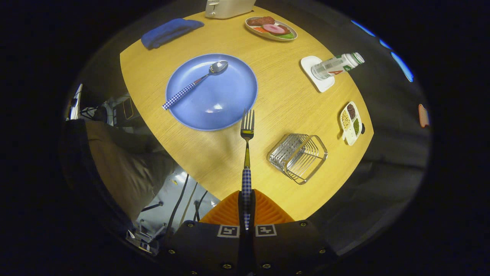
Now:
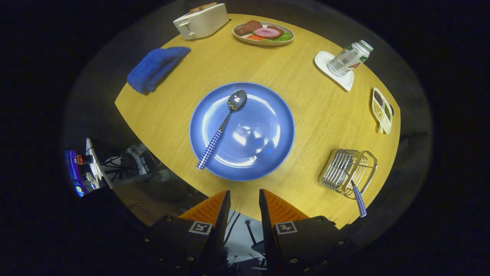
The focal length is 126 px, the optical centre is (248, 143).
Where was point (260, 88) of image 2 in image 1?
[241, 63]
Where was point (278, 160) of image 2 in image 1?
[233, 120]
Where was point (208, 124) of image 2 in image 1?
[187, 77]
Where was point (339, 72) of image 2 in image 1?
[319, 75]
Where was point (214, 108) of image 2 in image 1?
[197, 67]
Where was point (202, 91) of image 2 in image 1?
[195, 55]
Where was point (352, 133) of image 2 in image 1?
[311, 126]
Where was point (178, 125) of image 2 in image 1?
[162, 76]
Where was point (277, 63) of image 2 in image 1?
[267, 52]
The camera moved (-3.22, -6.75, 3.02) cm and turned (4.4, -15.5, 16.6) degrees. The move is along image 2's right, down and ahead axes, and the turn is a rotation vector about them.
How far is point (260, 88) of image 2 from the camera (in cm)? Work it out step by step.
Match in image 1: (241, 63)
Lens distortion: too large to triangulate
Depth by eye: about 22.8 cm
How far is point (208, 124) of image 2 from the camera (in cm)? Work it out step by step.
Match in image 1: (187, 77)
Lens distortion: too large to triangulate
Depth by eye: about 24.6 cm
